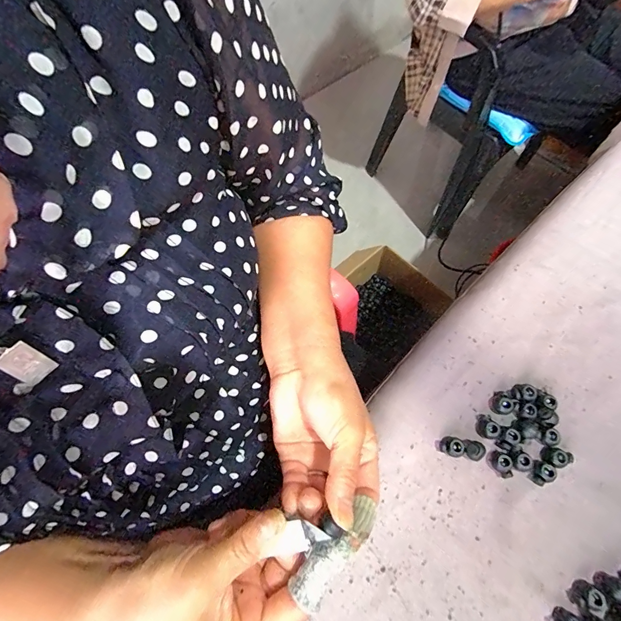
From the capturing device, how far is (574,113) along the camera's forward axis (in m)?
0.714

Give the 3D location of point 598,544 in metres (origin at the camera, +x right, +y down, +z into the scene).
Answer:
(0.225, 0.183, 0.280)

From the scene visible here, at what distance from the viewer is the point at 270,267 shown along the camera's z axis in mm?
301

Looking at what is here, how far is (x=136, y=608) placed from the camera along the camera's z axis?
20.3 cm

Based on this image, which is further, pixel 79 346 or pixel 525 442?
pixel 525 442

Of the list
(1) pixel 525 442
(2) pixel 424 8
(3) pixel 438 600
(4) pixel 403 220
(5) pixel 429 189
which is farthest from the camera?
(5) pixel 429 189

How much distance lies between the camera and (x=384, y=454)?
0.999ft

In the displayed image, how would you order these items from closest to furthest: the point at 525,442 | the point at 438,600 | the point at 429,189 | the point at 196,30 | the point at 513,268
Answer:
the point at 196,30, the point at 438,600, the point at 525,442, the point at 513,268, the point at 429,189

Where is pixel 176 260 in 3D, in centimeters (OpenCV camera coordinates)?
(-7.8, -2.9, 20.9)

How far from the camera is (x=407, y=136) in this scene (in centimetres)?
131.0

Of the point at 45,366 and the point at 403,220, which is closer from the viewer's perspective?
the point at 45,366

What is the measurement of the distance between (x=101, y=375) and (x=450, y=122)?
936 mm

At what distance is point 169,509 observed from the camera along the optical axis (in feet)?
0.999

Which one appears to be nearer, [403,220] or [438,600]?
[438,600]

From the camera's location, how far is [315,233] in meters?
0.321

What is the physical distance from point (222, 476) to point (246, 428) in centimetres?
5.0

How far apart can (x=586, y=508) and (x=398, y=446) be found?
0.156 m

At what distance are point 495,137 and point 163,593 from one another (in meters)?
0.934

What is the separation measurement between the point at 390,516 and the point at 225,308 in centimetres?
21.3

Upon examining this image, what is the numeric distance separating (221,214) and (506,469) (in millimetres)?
298

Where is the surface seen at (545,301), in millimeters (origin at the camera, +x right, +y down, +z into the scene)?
(239, -9, 364)

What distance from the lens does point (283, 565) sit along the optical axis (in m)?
0.233

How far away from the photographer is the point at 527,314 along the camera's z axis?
0.358 meters
